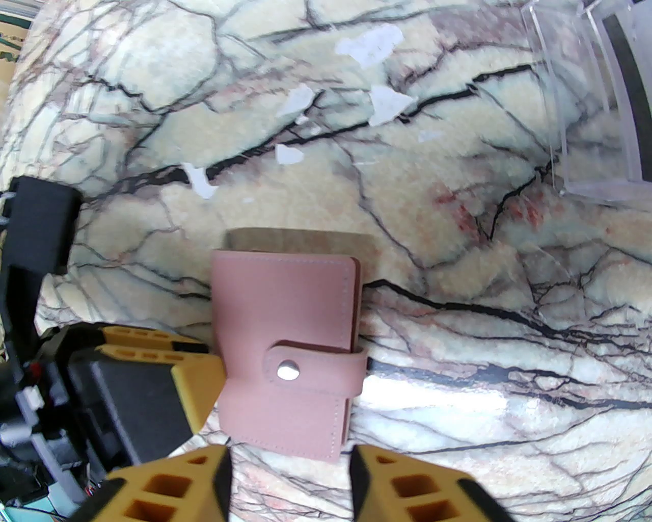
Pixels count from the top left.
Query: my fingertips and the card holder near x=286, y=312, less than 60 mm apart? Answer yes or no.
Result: No
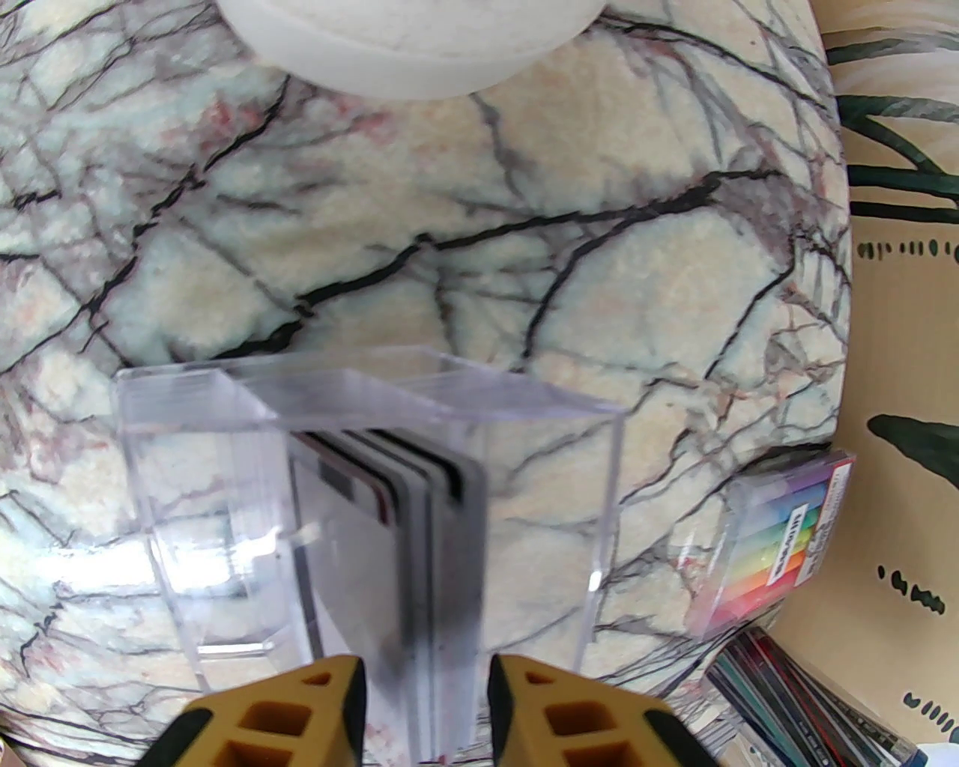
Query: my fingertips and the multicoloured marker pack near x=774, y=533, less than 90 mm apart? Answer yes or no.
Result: No
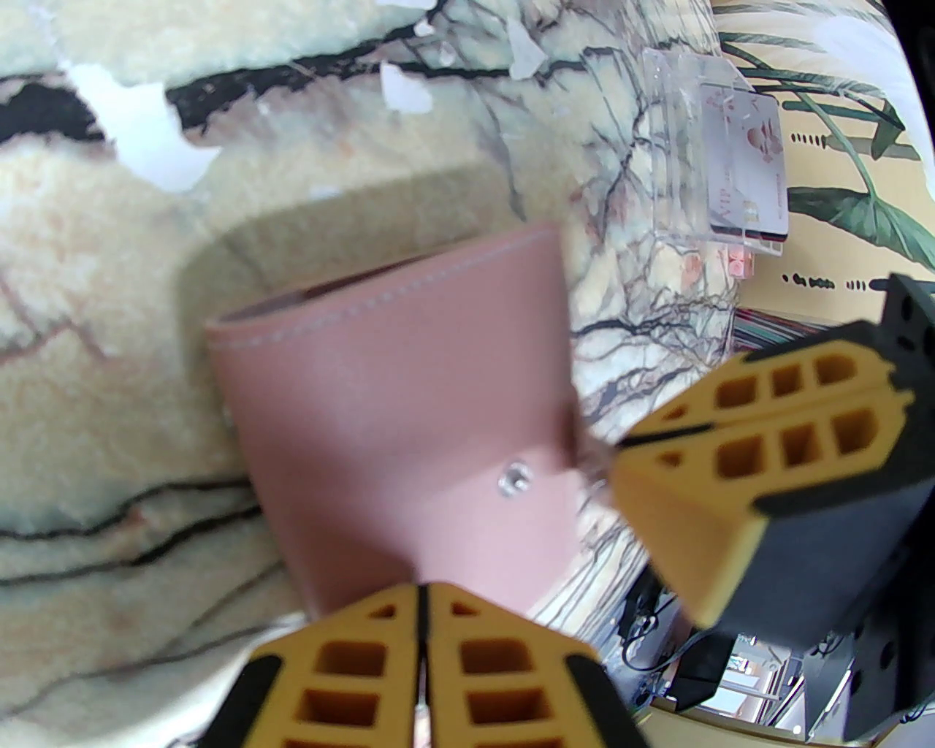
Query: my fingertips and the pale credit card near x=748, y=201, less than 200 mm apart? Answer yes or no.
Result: No
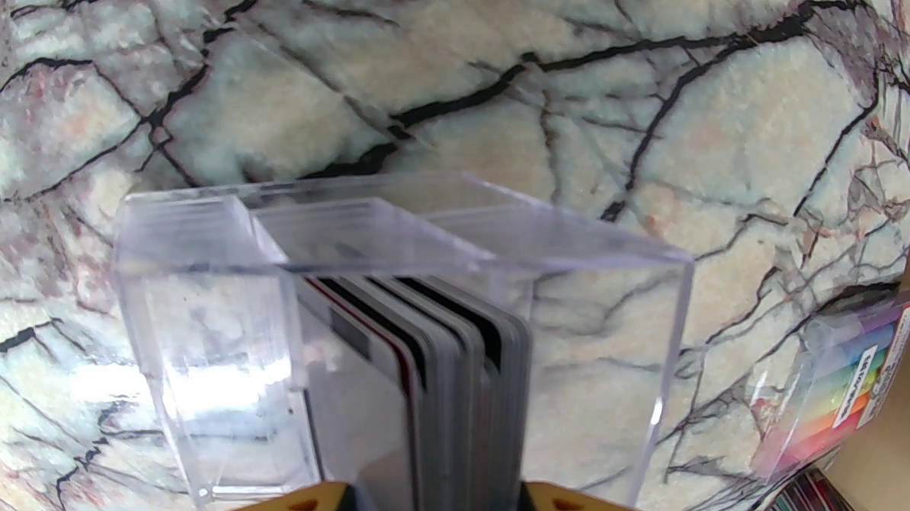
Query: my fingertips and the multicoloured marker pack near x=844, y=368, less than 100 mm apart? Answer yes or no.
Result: No
